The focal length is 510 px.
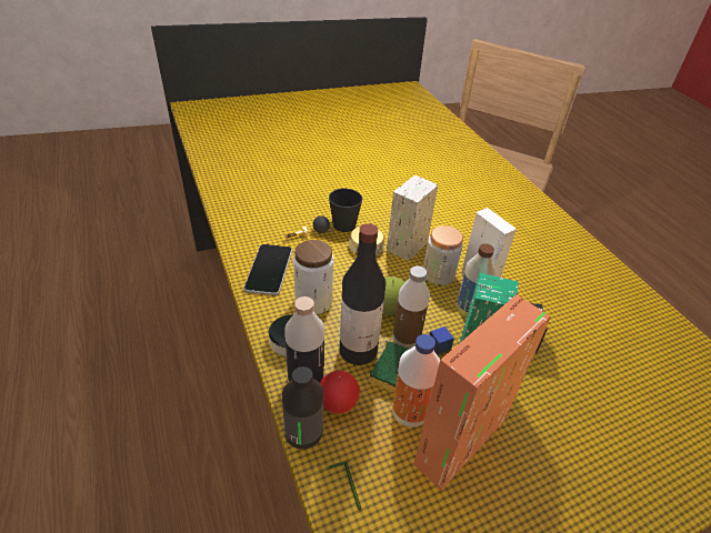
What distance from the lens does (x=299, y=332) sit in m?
0.836

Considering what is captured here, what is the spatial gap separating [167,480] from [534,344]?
3.856ft

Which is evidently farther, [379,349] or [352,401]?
[379,349]

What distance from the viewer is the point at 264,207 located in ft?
4.436

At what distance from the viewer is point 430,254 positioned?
3.671 ft

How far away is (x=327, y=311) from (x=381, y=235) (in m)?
0.253

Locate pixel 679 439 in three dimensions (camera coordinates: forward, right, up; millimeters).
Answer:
(890, 590, -316)

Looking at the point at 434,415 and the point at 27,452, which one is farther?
the point at 27,452

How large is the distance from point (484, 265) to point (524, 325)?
314mm

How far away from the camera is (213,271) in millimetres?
2109

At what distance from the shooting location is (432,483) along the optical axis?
81.7 cm

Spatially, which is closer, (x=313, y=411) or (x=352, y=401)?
(x=313, y=411)

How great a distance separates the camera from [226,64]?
1747mm

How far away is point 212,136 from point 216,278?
658 millimetres

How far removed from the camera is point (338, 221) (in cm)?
126.8

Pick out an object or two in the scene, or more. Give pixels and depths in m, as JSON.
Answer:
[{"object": "box", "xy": [411, 217], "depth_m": 1.139}, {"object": "cup", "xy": [344, 214], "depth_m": 1.245}, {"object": "bottle", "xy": [416, 382], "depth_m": 0.806}]

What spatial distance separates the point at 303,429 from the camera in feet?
2.668

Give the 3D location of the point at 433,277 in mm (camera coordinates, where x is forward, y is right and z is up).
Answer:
(1145, 177, -24)
